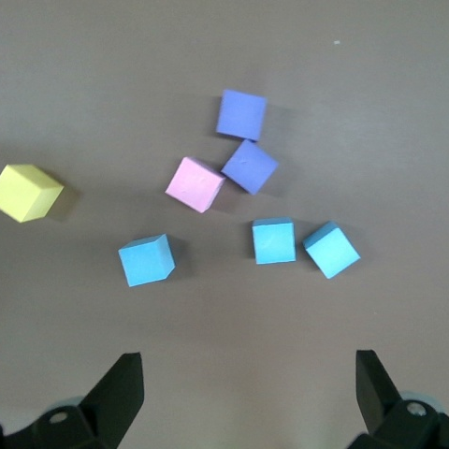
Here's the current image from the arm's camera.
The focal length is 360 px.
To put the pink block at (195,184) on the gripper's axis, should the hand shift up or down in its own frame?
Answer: up
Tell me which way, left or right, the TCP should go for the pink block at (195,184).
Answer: left
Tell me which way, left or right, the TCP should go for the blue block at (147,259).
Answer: left
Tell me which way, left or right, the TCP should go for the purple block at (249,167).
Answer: left
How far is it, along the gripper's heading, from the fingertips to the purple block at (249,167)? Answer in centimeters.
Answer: 37.9 cm
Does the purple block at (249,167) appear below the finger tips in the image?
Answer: no
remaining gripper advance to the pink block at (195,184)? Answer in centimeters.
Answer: 38.1 cm
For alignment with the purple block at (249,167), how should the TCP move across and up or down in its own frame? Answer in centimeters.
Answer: left: 2.1 cm and up: 10.1 cm
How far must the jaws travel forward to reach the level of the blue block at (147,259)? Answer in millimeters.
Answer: 386 mm
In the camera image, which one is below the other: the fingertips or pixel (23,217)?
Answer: the fingertips
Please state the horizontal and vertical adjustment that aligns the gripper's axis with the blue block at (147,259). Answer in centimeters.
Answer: left: 17.8 cm and down: 3.6 cm
